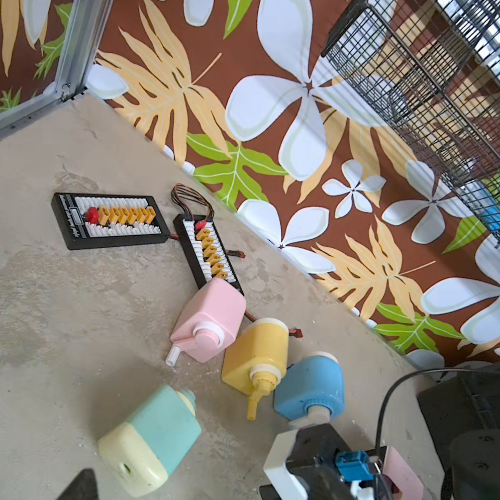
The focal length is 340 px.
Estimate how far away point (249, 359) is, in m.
0.39
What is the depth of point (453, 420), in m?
0.61
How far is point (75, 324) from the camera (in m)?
0.36
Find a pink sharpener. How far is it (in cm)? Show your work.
Pixel: (211, 316)
Edges: (193, 358), (227, 282)
Apparent size = √((227 - 193)² + (358 - 282)²) = 83 px
True size ≈ 9.6 cm
Depth = focal length × true size / apparent size = 340 × 9.6 / 83 = 39.3 cm
